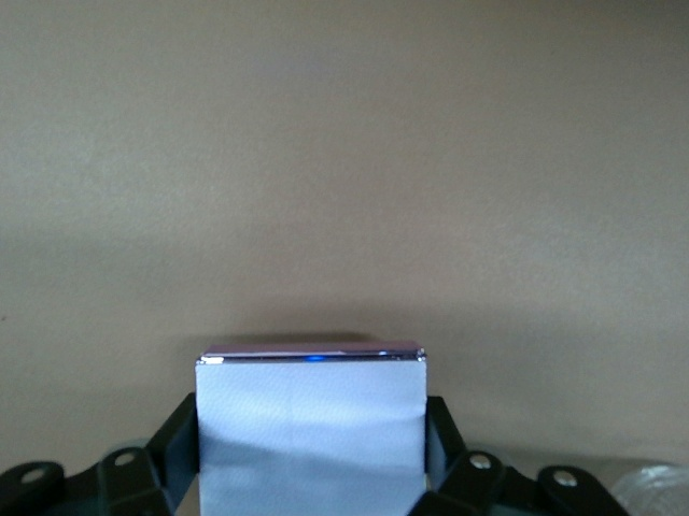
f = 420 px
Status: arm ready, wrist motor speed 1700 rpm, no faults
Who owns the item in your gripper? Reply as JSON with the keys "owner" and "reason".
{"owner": null, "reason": "I can't tell who owns it from a photo"}
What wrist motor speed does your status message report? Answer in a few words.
1700 rpm
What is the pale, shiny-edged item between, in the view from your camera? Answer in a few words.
The two black gripper fingers
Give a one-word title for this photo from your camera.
Grasp
How far away from the viewer does the point at 310,399 sit (centimetres)? Answer in a sentence.
The picture puts the point at 310,399 at a depth of 13.8cm.
Depth to the spot at pixel 139,433, please. I need it in centimetres. Answer in a sentence.
The spot at pixel 139,433 sits 16.4cm from the camera.
